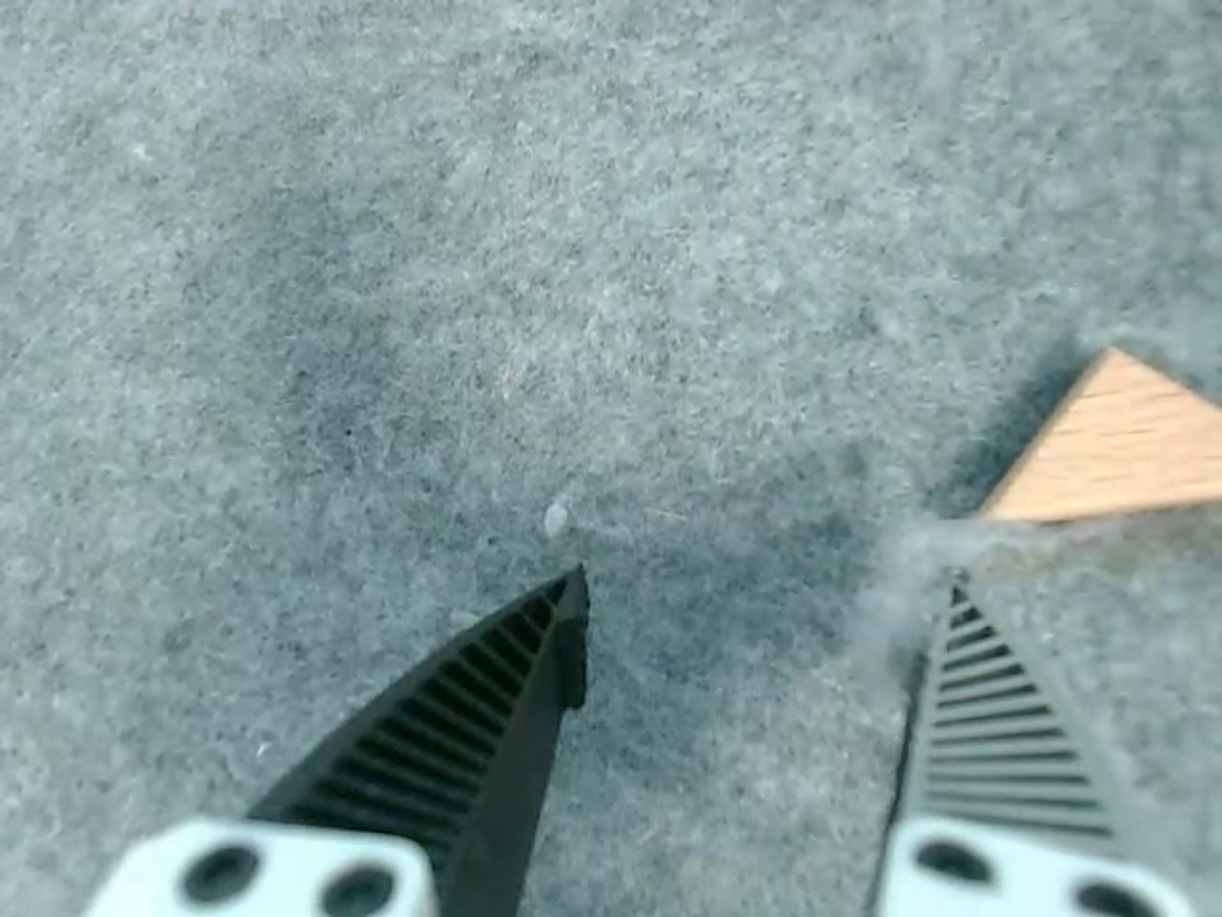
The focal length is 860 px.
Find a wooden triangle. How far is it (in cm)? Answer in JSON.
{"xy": [1117, 449], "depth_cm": 12.4}
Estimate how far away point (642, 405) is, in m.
0.152
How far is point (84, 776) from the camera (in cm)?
16.5
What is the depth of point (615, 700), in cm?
14.2
